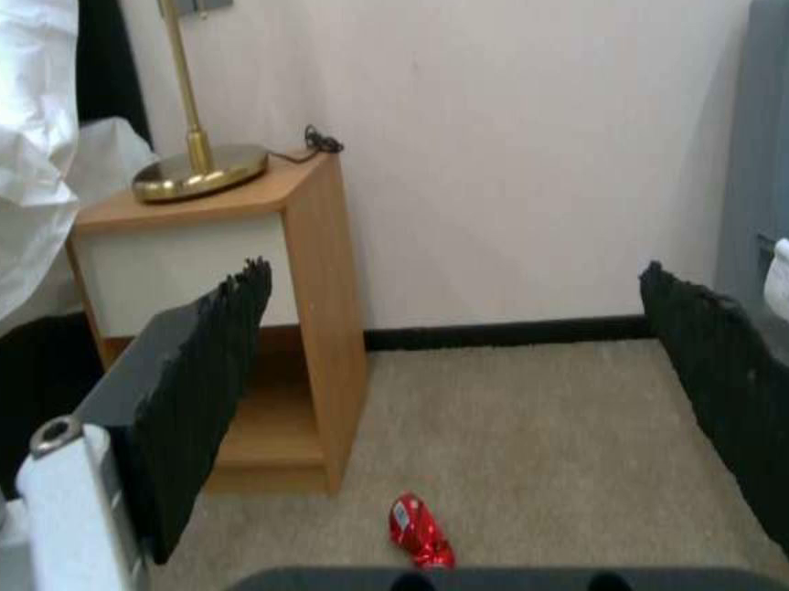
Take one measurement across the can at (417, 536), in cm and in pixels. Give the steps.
Physical size ≈ 7.1 cm
Opposite edges: (398, 547), (437, 525)
Size in the image = √((437 - 398)² + (547 - 525)²) = 45 px
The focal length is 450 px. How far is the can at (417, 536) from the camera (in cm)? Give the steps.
Distance = focal length · physical size / size in the image = 450 · 7.1 / 45 = 71.0 cm
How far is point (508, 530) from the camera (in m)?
0.748
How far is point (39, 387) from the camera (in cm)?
78.5
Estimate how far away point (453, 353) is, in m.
1.137
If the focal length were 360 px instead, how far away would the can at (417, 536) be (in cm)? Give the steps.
Distance = focal length · physical size / size in the image = 360 · 7.1 / 45 = 56.8 cm
